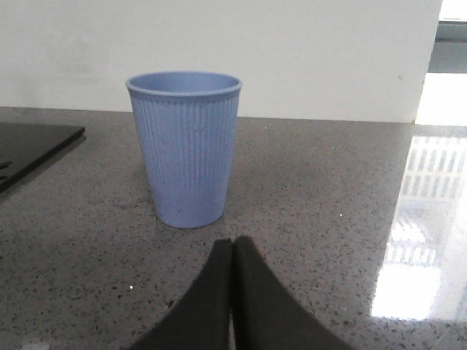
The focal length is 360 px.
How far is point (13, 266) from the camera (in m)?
0.233
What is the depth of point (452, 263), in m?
0.249
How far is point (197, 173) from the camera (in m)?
0.252
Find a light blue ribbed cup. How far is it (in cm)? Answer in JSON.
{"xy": [184, 109], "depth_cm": 22.6}
